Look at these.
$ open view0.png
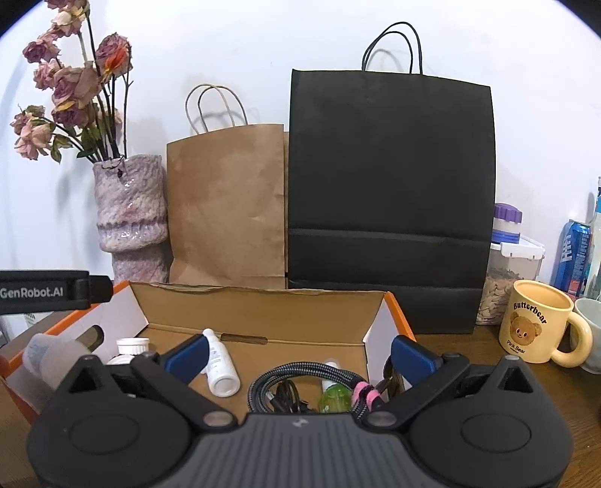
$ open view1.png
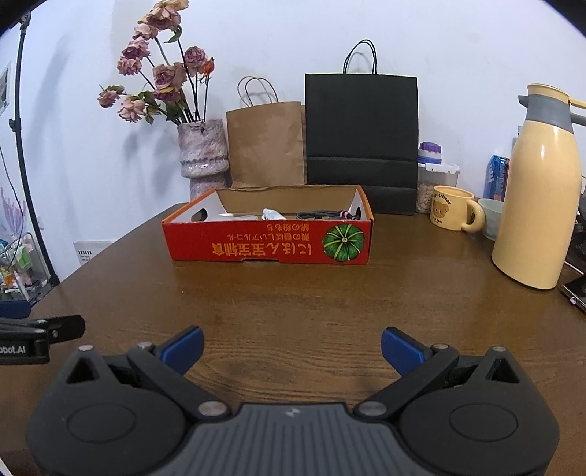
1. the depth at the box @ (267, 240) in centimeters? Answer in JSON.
{"answer_cm": 39.8}
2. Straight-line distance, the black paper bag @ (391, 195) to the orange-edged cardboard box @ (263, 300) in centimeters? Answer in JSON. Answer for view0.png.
{"answer_cm": 18.9}
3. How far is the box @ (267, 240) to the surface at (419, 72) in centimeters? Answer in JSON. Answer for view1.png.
{"answer_cm": 60.6}
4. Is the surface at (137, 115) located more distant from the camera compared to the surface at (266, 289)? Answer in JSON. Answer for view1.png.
{"answer": true}
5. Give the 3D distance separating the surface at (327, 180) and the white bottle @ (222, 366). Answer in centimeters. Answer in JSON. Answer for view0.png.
{"answer_cm": 23.0}
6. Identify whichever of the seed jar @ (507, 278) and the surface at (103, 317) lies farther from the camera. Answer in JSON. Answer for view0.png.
{"answer": "seed jar @ (507, 278)"}
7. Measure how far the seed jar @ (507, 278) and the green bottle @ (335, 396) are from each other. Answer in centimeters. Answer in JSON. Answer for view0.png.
{"answer_cm": 29.0}
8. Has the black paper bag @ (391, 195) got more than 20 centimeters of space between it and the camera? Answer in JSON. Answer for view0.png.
{"answer": true}
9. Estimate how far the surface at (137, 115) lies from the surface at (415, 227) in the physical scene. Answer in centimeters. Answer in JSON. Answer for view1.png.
{"answer_cm": 71.5}
